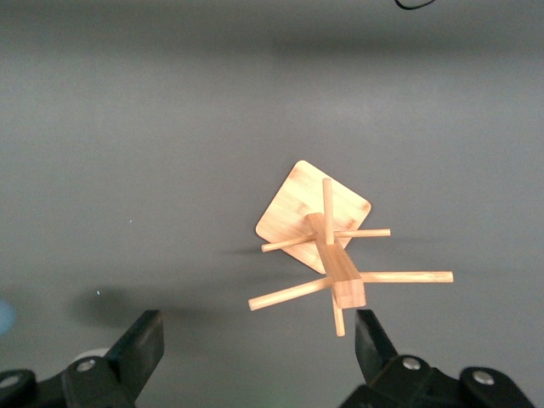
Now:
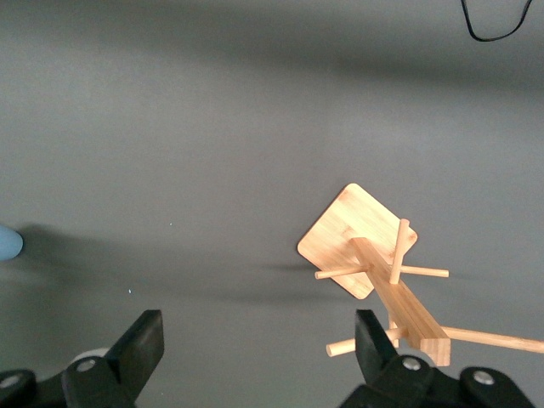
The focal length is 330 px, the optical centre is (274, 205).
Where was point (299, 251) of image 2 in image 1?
[258, 233]
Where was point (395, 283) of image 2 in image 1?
[331, 243]
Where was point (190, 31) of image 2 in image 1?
[127, 29]
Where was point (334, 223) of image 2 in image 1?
[288, 201]
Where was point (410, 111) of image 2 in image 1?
[348, 84]
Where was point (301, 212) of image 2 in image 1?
[255, 195]
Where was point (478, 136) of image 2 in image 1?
[417, 101]
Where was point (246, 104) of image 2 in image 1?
[189, 95]
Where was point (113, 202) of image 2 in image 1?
[71, 206]
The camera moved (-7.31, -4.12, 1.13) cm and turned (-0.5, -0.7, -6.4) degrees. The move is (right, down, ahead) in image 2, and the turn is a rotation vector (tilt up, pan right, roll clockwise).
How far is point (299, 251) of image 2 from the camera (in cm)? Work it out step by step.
In image 1: (258, 233)
Lens distortion: small
Corrected for the turn = (258, 233) rotated by (0.5, 0.7, 6.4) degrees = (259, 228)
Shift in x = 259 - 299 = -40 px
Pixels from centre = 259 - 274 = -15 px
Depth = (focal length · move right - pixels from centre · move ahead) / shift = (330 · (-7.31) - (-15) · 1.13) / (-40) = (-2412.3 - (-16.95)) / (-40) = -2395.35 / (-40) = 59.9 cm
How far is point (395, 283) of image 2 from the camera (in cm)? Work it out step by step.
In image 1: (331, 243)
Lens distortion: small
Corrected for the turn = (331, 243) rotated by (0.5, 0.7, 6.4) degrees = (331, 247)
Shift in x = 331 - 395 = -64 px
Pixels from centre = 331 - 274 = 57 px
Depth = (focal length · move right - pixels from centre · move ahead) / shift = (330 · (-7.31) - 57 · 1.13) / (-64) = (-2412.3 - 64.41) / (-64) = -2476.71 / (-64) = 38.7 cm
